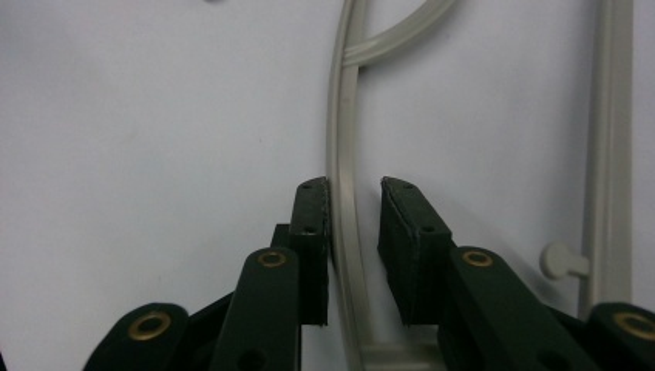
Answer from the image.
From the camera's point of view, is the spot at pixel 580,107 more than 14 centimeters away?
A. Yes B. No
B
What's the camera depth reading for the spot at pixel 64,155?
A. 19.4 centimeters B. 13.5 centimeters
B
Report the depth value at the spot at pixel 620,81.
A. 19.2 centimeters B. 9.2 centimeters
B
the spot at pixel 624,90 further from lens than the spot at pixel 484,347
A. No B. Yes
B
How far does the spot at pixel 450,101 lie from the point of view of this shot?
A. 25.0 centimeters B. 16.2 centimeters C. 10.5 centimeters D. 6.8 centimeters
C
